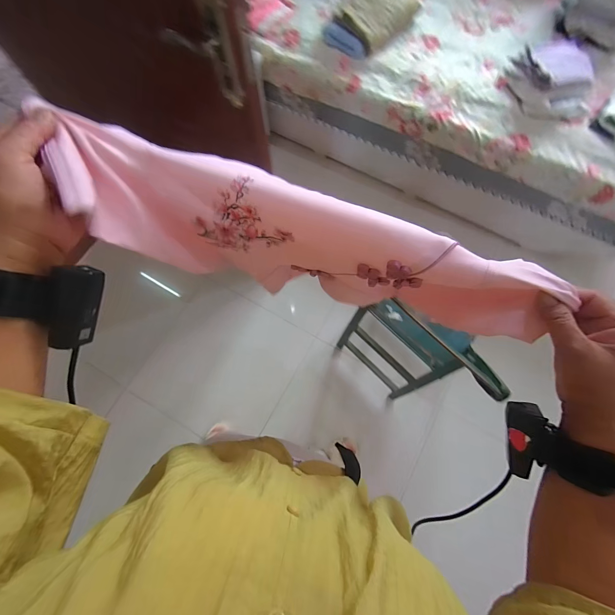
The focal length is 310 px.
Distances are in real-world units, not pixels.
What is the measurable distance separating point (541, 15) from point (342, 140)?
3.020 feet

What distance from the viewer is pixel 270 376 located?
1.377 meters

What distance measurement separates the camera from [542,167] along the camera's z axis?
1127mm

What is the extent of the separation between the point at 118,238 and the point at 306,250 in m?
0.189

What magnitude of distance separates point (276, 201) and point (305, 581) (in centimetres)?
29.9

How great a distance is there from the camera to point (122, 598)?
0.477ft

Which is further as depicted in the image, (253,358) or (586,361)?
(253,358)

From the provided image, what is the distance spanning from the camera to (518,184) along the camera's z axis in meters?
1.199

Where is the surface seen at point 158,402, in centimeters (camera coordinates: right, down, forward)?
(-61.8, 39.4, 129.0)

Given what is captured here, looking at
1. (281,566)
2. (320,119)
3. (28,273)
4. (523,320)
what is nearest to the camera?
(281,566)

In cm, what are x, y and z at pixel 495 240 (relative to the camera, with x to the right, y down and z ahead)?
(91.3, -32.6, 150.9)

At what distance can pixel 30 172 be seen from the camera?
244 millimetres

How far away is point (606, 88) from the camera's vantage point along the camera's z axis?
1.180 metres

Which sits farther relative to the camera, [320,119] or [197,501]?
[320,119]

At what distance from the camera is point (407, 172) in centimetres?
144.6

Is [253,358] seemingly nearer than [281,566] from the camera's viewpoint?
No

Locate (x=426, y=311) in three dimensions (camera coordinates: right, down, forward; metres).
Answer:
(0.157, 0.005, 0.411)

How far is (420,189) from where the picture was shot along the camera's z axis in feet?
4.923

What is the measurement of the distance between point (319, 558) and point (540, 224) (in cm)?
154.2

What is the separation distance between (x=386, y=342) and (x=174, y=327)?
933 mm

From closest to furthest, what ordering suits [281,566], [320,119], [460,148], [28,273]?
[281,566]
[28,273]
[460,148]
[320,119]

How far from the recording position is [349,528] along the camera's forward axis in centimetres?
23.6

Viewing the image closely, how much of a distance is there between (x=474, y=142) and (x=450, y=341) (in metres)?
0.758
